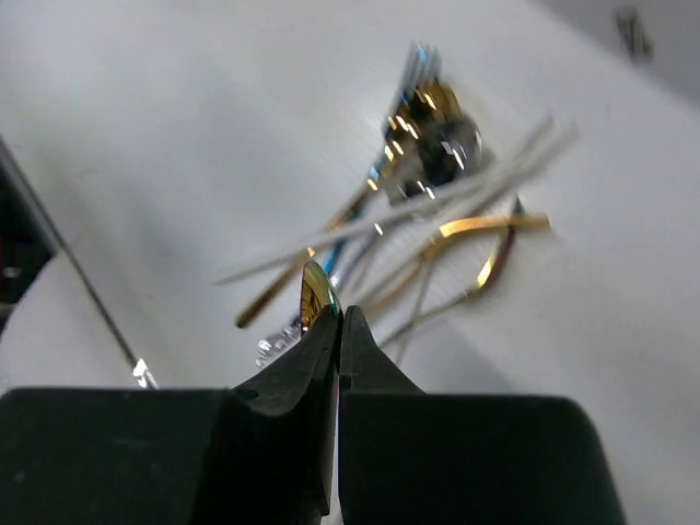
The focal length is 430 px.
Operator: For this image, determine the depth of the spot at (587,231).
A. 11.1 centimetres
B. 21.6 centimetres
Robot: B
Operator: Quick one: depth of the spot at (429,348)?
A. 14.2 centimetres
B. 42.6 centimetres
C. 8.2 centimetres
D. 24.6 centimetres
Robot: D
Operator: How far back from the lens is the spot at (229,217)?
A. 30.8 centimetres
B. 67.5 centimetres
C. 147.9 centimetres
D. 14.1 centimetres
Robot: A
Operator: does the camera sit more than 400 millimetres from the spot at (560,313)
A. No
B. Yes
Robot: A
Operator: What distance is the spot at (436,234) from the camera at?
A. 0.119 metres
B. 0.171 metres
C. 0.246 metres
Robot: C
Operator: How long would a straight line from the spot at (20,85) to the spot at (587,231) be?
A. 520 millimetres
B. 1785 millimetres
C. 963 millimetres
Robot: A
